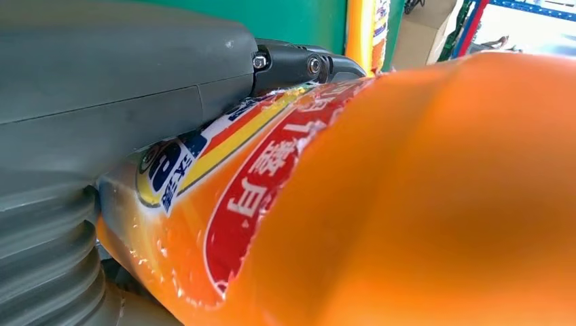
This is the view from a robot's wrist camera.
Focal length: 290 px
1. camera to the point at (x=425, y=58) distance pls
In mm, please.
839 mm
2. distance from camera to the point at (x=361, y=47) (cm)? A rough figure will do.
53 cm
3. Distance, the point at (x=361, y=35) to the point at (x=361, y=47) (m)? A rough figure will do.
0.02 m
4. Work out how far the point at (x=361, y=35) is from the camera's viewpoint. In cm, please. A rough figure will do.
51 cm
